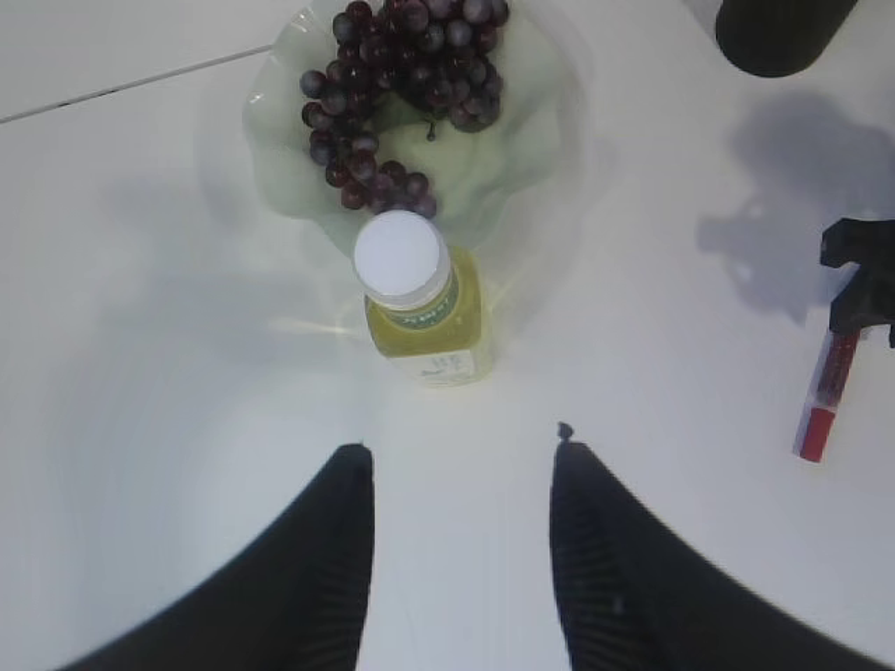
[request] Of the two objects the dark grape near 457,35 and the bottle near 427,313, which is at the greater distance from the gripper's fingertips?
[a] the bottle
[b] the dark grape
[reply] b
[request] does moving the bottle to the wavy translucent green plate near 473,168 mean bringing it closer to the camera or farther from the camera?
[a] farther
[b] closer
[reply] a
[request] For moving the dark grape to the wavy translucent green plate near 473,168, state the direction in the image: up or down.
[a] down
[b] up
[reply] a
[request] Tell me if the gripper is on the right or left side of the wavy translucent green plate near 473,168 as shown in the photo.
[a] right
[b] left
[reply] b
